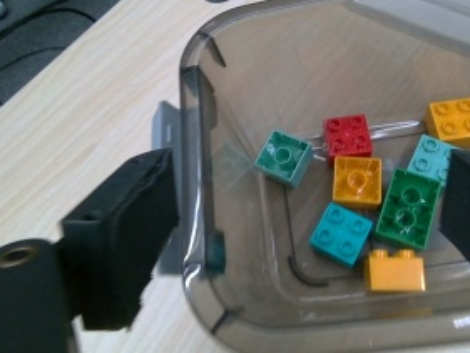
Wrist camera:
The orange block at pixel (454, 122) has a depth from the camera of 26.0cm.
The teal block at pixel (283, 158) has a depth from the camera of 27.2cm.
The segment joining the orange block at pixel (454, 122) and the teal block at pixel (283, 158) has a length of 12.6cm.
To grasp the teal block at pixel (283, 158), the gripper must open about 3.5cm.
